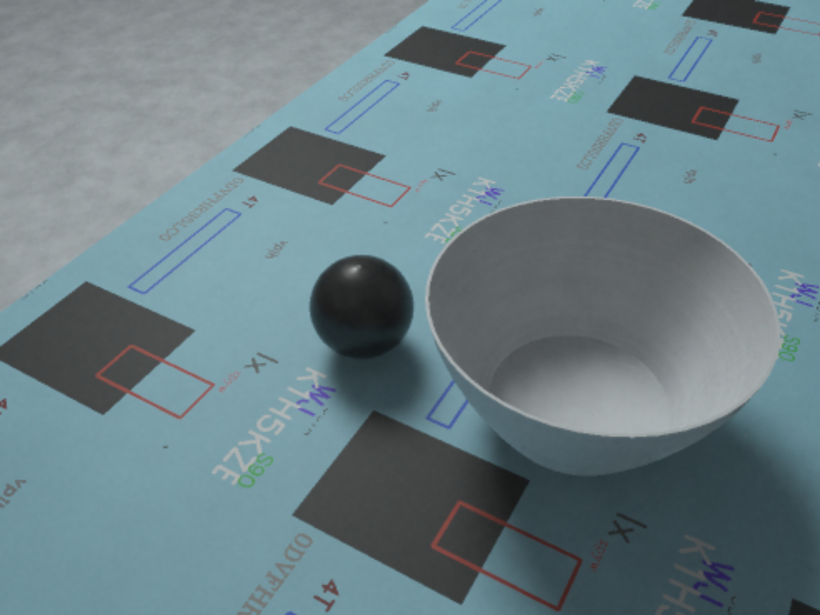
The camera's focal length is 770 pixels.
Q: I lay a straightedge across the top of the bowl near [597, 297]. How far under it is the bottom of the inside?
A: 63 mm.
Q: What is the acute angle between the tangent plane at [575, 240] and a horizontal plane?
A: 69°.
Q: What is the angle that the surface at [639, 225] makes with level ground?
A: 75°.
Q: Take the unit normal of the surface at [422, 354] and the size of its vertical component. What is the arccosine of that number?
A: 0°.
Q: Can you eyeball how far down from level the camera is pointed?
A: 43°.
